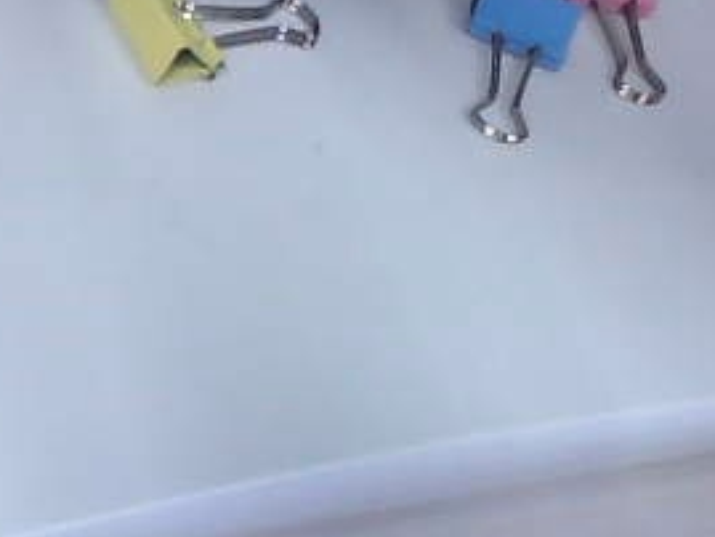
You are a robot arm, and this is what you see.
Between point x=94, y=3 and point x=671, y=139, the lens is nearest to point x=94, y=3.
Of point x=509, y=426 and point x=280, y=43, the one with the larger depth is point x=280, y=43.
The distance from the camera to point x=583, y=128 minus the distance to point x=312, y=152 comes out to 4.3 centimeters.
